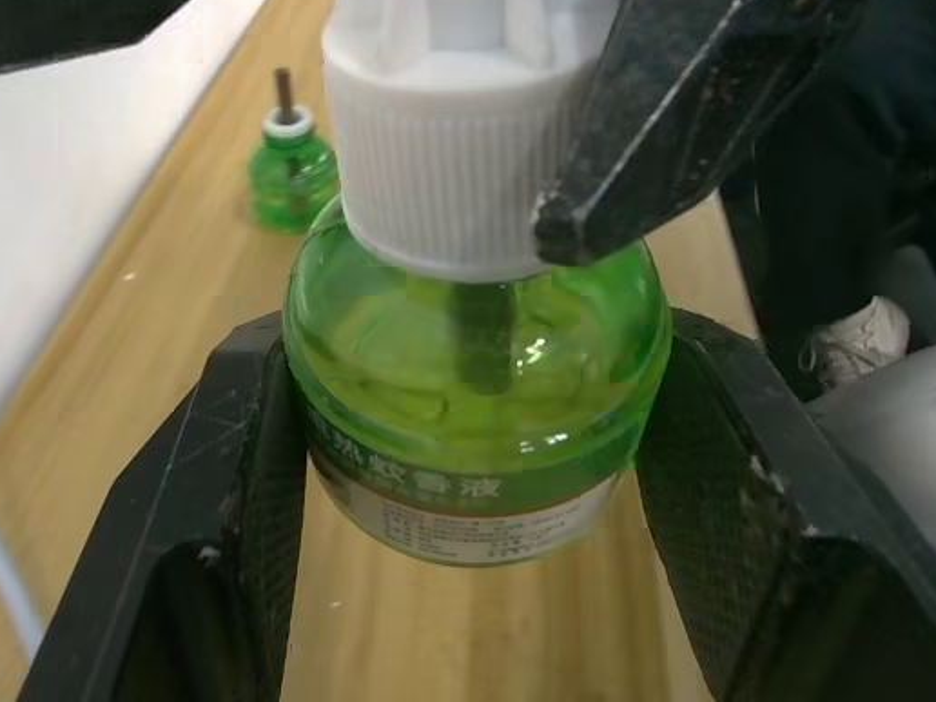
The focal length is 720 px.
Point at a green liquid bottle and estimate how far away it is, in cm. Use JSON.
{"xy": [481, 410], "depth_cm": 6.7}
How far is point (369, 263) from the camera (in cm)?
7.0
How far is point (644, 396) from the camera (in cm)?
7.2
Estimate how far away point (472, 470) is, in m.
0.07
